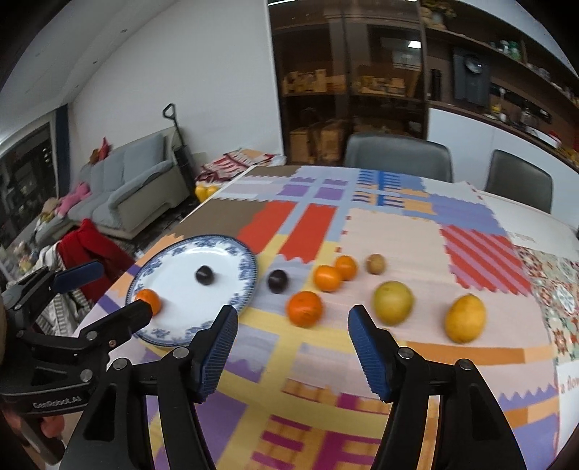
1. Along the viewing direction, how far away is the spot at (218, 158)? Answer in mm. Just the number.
1556
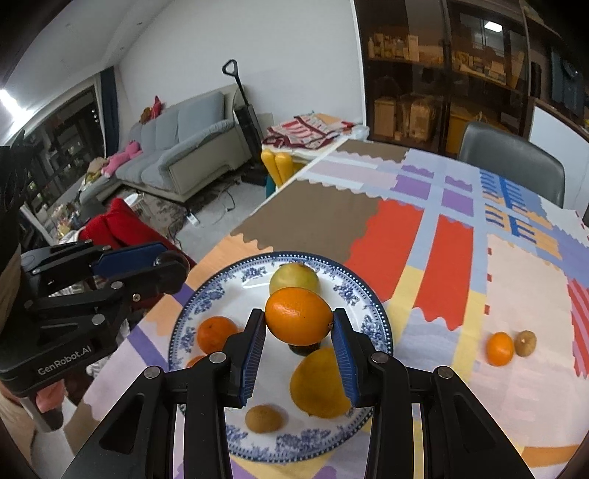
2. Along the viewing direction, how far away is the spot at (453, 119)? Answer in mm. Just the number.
748
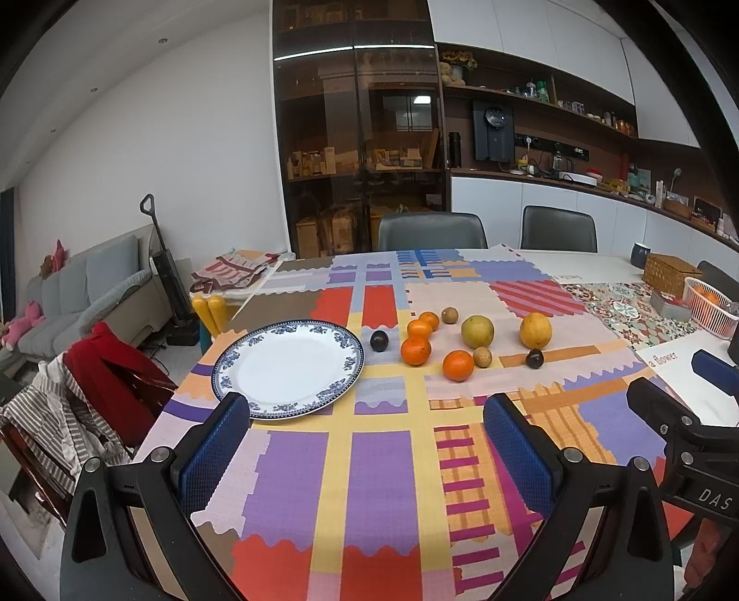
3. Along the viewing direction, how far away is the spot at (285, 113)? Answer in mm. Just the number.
1182
